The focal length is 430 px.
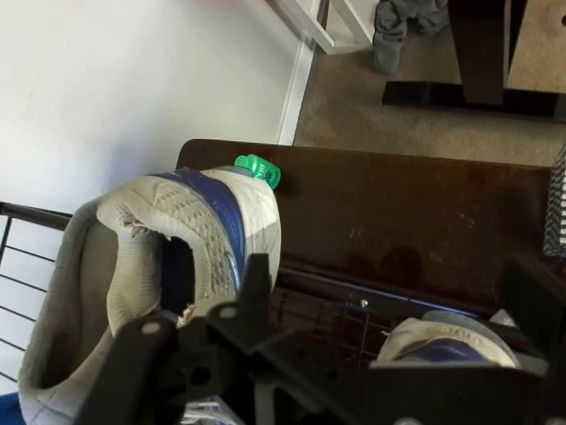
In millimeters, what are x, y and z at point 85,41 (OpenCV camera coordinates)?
(-385, -334, 872)

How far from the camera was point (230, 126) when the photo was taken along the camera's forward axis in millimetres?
1326

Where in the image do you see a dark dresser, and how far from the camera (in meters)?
(398, 201), 0.608 meters

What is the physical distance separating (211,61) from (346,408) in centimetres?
122.6

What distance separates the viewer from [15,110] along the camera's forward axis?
787 millimetres

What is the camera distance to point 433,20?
1.458m

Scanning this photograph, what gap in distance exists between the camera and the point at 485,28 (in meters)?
0.836

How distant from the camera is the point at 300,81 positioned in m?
1.624

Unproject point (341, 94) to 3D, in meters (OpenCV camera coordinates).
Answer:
(0.214, -0.435, 1.583)

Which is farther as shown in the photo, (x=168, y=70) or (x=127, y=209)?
(x=168, y=70)

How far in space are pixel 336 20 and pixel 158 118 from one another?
2.778ft

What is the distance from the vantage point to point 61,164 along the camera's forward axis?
88.1cm

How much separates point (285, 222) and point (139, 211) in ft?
1.512

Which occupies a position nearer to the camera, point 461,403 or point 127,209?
point 461,403

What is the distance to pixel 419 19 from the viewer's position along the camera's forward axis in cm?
147.3

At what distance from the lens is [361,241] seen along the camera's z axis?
2.049 ft

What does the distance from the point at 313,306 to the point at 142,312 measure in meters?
0.403

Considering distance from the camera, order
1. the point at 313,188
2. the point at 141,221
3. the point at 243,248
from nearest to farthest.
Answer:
the point at 141,221, the point at 243,248, the point at 313,188
